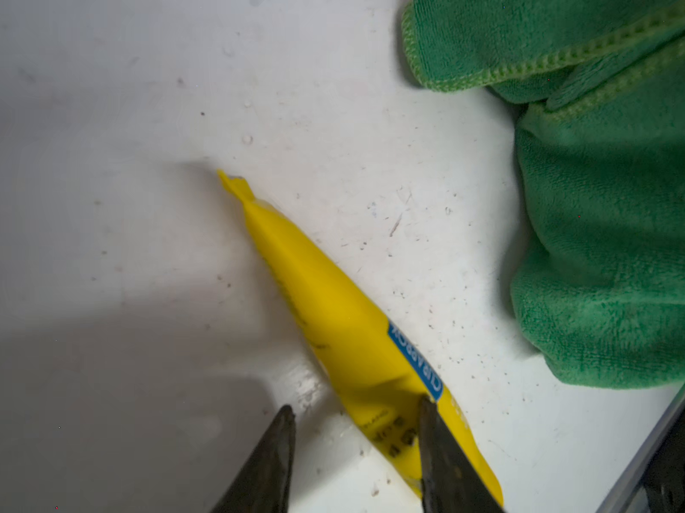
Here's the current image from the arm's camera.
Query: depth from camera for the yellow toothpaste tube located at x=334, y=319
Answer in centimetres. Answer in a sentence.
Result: The yellow toothpaste tube located at x=334, y=319 lies at roughly 8.9 centimetres from the camera.
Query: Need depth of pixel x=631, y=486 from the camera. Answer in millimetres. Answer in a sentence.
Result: Pixel x=631, y=486 lies at roughly 199 millimetres from the camera.
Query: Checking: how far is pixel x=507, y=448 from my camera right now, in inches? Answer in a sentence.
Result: The estimated depth of pixel x=507, y=448 from the camera is 5.7 inches.
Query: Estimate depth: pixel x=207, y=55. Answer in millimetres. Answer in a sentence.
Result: From the viewpoint of this photo, pixel x=207, y=55 is 94 millimetres away.
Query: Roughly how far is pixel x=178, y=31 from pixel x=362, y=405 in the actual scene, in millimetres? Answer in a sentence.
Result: In the real scene, pixel x=178, y=31 and pixel x=362, y=405 are separated by 127 millimetres, point to point.
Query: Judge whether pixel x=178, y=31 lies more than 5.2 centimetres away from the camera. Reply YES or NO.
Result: YES
